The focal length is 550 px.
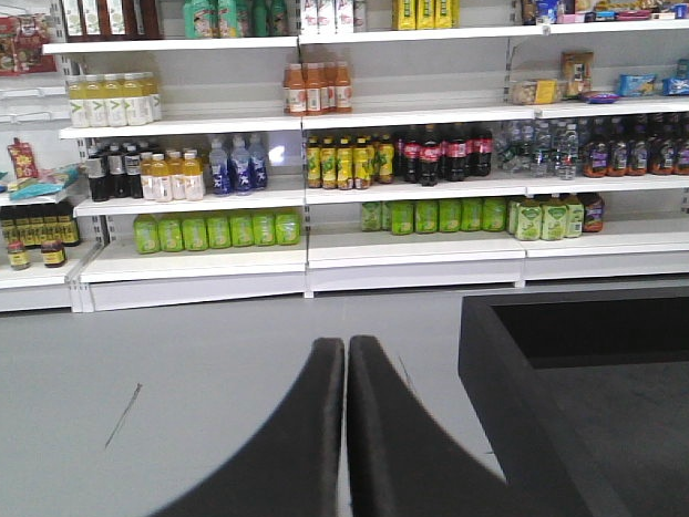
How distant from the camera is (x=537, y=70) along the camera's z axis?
2.27 meters

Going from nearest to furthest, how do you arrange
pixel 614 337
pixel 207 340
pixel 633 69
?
1. pixel 614 337
2. pixel 207 340
3. pixel 633 69

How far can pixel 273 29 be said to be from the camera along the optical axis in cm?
208.3

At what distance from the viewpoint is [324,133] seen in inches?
88.01

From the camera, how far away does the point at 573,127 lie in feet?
6.95

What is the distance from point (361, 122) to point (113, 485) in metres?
1.40

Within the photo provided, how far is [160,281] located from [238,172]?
0.52 metres

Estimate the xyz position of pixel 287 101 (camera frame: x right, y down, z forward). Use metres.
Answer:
(-0.224, -0.616, 2.129)

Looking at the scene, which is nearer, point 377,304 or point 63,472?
point 63,472

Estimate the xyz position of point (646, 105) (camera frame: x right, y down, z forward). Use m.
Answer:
(1.120, -0.569, 2.041)

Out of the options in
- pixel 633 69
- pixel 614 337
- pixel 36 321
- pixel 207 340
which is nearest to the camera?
pixel 614 337

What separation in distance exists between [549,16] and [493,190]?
66.0 centimetres

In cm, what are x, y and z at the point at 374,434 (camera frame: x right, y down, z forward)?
(0.4, 2.6, 8.1)

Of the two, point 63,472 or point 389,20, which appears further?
point 389,20

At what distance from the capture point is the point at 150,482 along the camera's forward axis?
133.9 cm

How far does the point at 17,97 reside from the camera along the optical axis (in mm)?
2169

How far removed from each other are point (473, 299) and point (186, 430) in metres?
1.16

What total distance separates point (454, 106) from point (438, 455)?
7.648ft

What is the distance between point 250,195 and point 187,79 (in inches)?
21.11

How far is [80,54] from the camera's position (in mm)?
2099

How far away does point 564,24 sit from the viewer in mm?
1949

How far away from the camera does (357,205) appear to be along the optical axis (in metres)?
2.44
